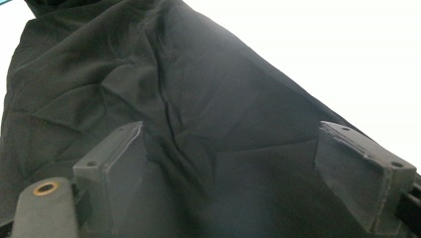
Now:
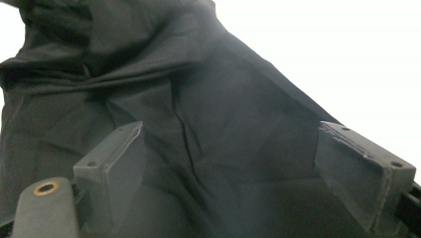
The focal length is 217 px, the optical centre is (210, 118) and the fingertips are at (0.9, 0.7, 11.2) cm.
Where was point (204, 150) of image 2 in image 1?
[184, 124]
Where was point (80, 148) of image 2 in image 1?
[73, 124]
